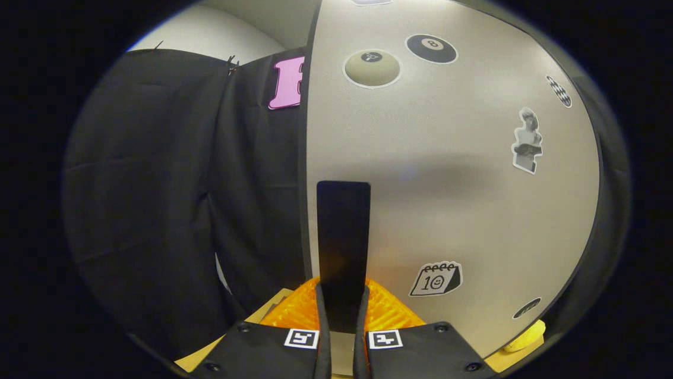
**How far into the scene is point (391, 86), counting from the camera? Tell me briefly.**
That's 11.9 centimetres.

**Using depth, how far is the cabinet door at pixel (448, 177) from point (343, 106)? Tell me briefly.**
It comes to 9.5 centimetres.

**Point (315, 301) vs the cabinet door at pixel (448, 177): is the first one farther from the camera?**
nope

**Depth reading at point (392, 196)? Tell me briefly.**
Looks like 12.7 centimetres.

